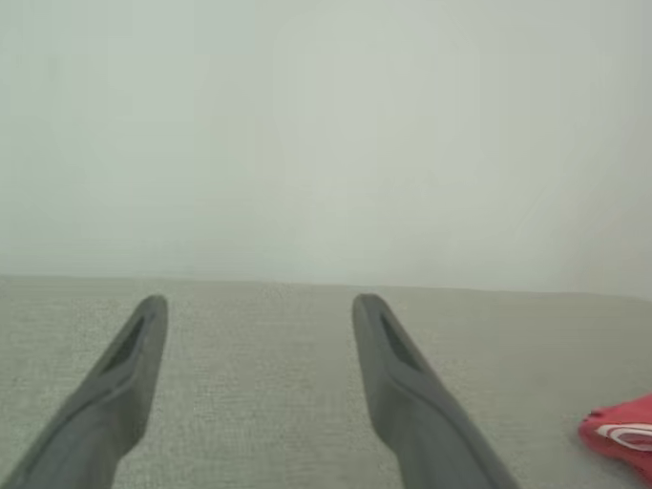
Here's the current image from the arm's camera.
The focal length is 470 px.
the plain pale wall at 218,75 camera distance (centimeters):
47
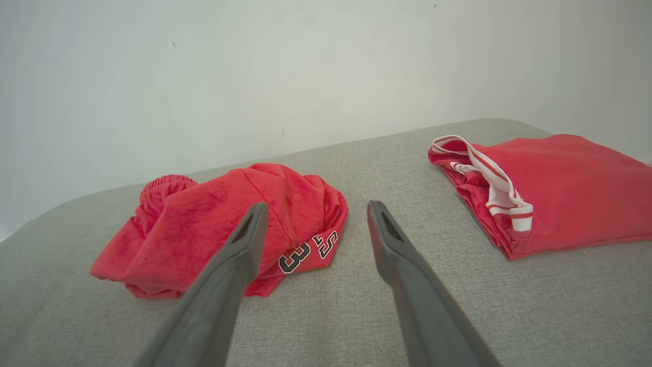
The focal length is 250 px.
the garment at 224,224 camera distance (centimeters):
19
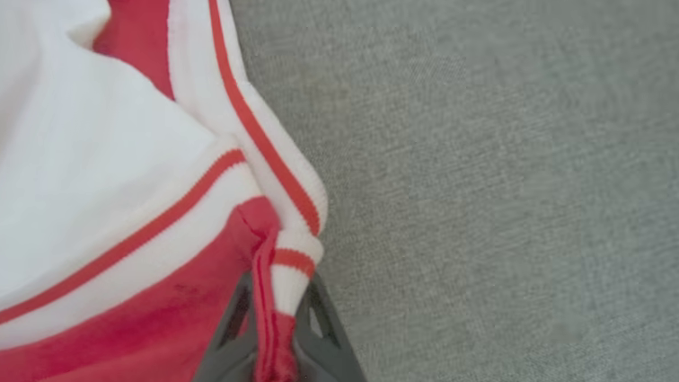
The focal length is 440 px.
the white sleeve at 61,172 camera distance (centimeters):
14
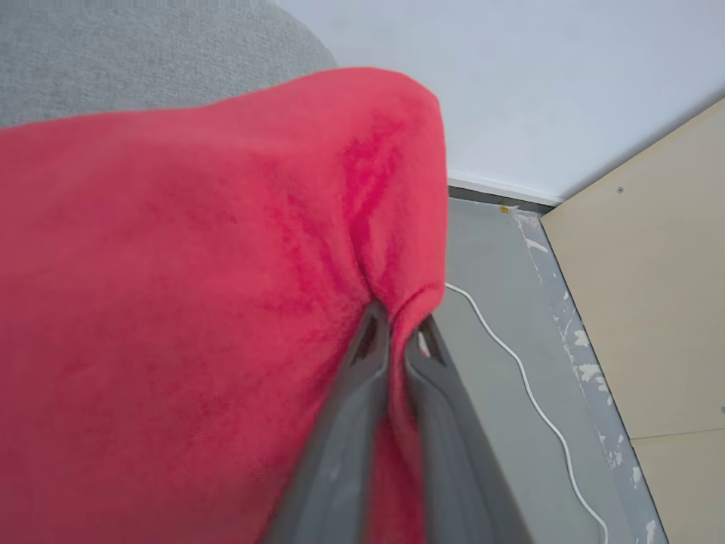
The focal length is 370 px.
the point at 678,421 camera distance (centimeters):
59
